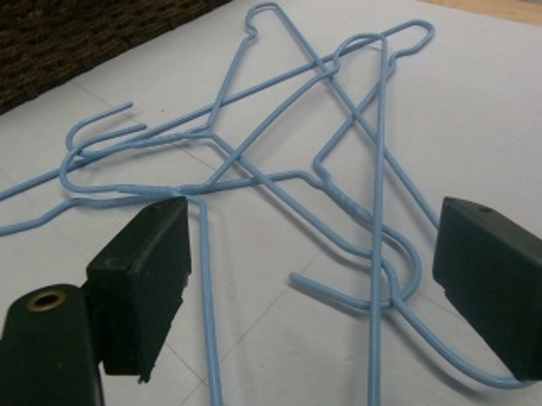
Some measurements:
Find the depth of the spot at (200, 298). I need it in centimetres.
18.3

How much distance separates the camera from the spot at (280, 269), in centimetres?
18.8

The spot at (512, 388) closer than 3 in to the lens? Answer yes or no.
no

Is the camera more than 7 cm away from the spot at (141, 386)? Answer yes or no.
yes

